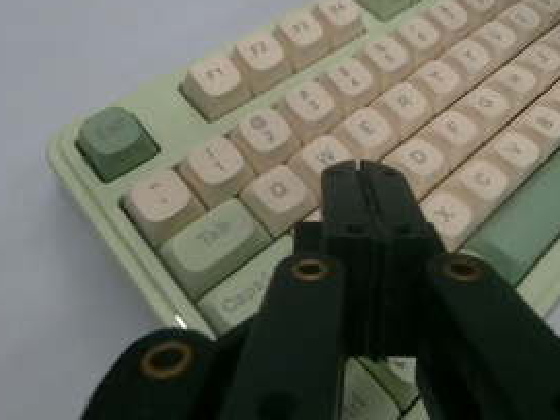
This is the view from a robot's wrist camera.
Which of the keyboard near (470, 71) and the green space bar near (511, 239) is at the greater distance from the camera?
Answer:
keyboard
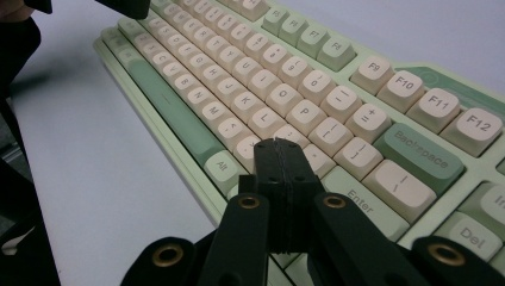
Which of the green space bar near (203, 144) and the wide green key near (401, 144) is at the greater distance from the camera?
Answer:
green space bar
